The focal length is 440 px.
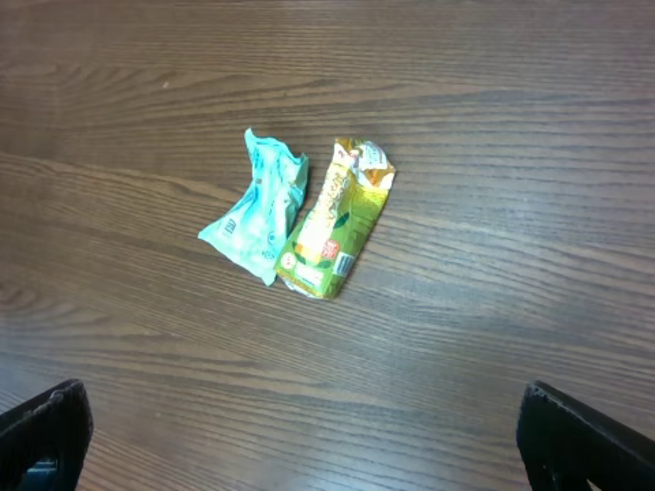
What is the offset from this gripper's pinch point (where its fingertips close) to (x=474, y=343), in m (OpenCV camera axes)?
(0.126, 0.046, 0.277)

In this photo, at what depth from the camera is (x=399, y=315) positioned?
391 millimetres

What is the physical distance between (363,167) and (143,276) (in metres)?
0.266

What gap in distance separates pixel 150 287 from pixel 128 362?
84mm

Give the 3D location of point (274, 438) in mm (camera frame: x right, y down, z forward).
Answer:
(-49, 180, 409)

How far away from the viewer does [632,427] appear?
33.6 cm

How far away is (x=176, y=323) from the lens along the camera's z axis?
45.1cm

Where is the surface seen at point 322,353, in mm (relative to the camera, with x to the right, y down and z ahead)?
(-5, 99, 406)

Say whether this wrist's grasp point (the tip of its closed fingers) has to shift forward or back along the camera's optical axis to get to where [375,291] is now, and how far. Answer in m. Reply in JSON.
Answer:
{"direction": "forward", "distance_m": 0.304}

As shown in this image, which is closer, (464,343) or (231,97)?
(464,343)

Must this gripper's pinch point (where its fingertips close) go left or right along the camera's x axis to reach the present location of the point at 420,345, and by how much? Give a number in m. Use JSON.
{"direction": "right", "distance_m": 0.085}

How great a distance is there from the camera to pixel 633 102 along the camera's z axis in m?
0.359

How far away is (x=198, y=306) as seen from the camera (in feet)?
1.463

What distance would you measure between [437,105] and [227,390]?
1.091 feet

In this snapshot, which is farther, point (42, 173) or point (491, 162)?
point (42, 173)

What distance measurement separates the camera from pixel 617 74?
0.364 m

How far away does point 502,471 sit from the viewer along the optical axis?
35.5 cm

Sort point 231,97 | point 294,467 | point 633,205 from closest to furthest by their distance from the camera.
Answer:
1. point 633,205
2. point 294,467
3. point 231,97

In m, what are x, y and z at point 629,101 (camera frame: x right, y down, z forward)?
(0.238, -0.114, 0.360)

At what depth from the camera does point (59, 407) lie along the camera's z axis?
0.081m

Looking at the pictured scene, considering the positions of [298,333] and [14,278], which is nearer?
[298,333]

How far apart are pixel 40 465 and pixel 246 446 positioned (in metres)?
0.372

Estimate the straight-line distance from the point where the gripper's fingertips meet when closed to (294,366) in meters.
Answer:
0.327

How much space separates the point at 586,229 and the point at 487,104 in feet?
0.430

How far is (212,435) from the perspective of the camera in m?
0.427

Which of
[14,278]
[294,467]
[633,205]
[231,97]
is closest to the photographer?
[633,205]

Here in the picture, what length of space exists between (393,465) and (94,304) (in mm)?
355
